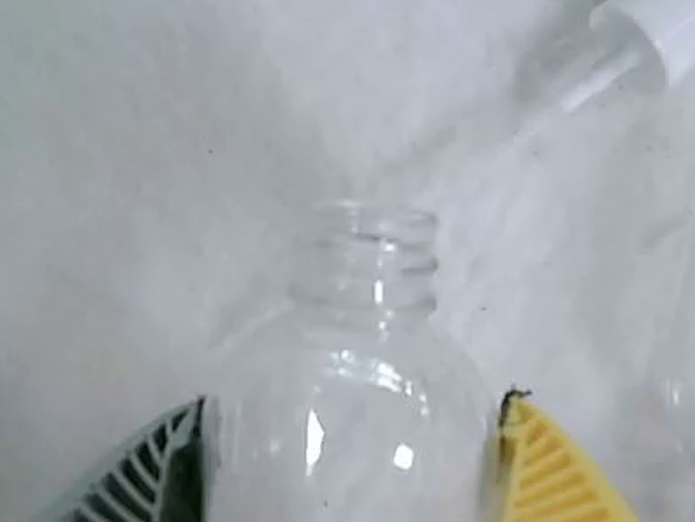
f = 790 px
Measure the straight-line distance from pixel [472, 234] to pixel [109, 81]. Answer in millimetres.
94 millimetres
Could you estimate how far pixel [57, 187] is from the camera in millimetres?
190 millimetres
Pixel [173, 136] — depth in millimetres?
190 millimetres
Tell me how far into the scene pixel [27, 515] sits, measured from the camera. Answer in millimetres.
189 millimetres
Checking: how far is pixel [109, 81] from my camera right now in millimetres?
191 millimetres
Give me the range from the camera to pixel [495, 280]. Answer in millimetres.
189 millimetres
